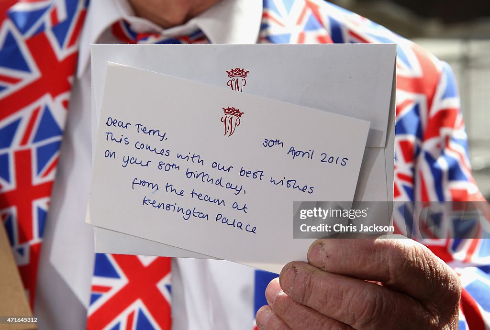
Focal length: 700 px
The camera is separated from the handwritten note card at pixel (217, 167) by 37.0 centimeters.
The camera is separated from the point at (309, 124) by 36.4 centimeters.
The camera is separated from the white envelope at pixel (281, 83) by 36.9 centimeters.
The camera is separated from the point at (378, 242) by 36.1 centimeters.
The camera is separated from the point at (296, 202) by 36.9 centimeters.
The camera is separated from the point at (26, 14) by 48.5 centimeters.
